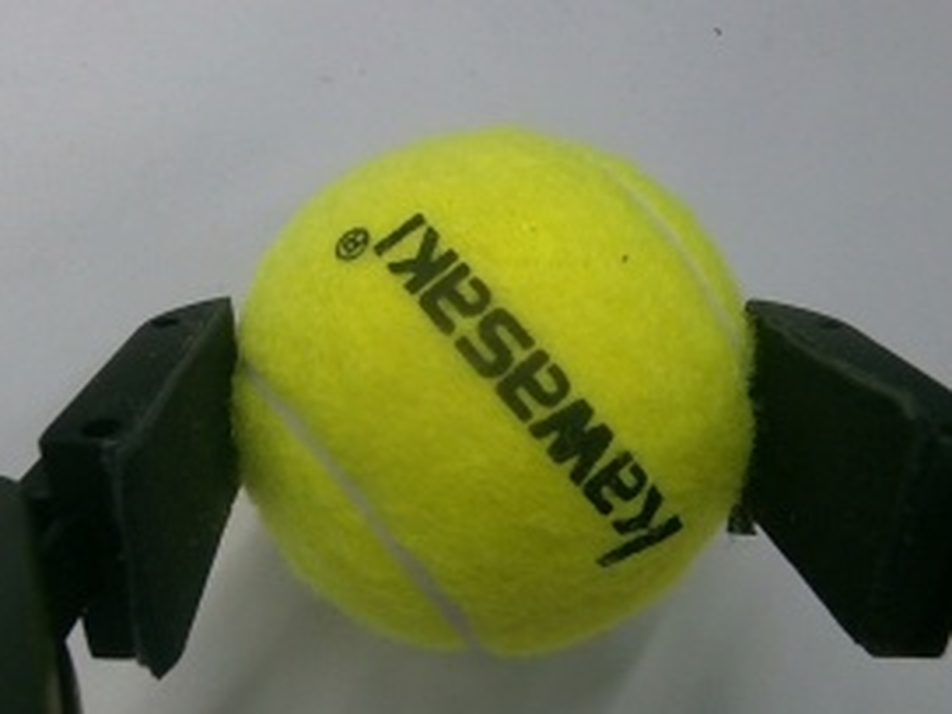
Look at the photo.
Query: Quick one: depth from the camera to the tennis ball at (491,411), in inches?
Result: 3.1 inches
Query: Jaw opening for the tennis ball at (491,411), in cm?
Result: 6.2 centimetres
